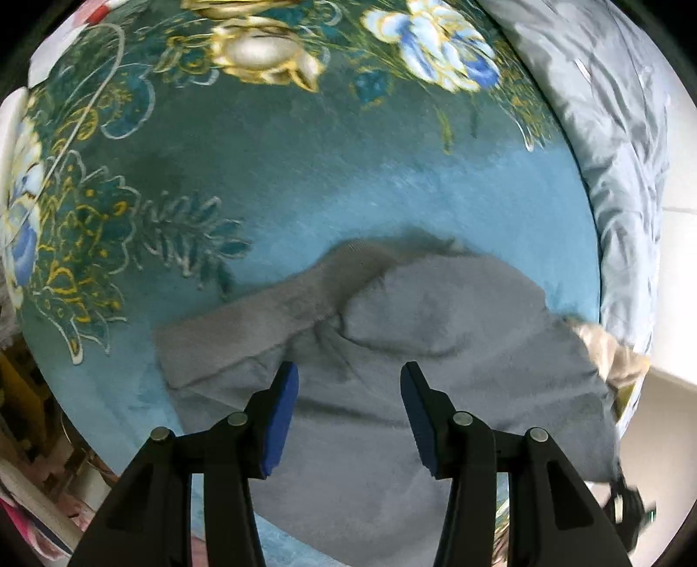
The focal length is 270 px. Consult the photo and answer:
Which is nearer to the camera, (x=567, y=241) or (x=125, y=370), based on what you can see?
(x=125, y=370)

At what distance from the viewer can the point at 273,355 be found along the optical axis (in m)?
0.18

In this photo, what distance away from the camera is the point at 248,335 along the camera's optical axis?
0.18 metres

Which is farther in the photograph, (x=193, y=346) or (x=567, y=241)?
(x=567, y=241)

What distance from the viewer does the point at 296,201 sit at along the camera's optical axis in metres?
0.19

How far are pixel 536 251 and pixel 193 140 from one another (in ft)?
1.23

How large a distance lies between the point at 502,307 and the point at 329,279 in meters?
0.17

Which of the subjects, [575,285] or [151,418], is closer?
[151,418]

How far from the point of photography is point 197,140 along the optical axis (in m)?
0.15

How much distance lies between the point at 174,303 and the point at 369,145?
20.2 cm

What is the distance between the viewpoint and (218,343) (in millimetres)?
169

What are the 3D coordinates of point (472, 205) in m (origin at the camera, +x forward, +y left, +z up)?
(0.237, -0.126, 0.093)

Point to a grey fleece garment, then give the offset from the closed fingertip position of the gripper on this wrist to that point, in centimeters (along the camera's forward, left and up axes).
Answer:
[392, 393], offset (7.5, -3.7, -4.3)

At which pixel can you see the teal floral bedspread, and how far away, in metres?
(305,175), 0.187 metres

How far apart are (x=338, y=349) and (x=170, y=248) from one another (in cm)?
14.7

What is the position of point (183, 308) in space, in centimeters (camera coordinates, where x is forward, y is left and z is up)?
(17.4, 12.4, -0.8)

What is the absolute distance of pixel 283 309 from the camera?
18.4 centimetres

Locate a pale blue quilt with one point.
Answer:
[619,153]

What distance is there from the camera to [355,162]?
0.649 ft

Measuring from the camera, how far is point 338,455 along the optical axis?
207 millimetres
